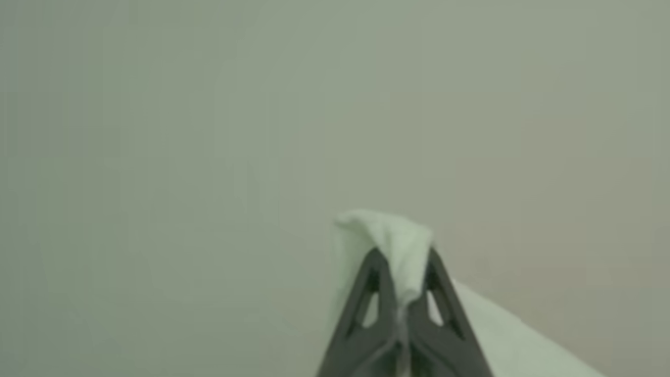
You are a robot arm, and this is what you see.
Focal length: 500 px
pixel x=140, y=140 depth value: 45.5 cm
pixel x=91, y=138 z-depth: 45.8 cm
camera depth of pixel x=203, y=125: 44.8 cm
true distance pixel x=145, y=324 to pixel x=140, y=140: 17.5 cm
pixel x=428, y=41 depth from viewpoint: 42.2 cm
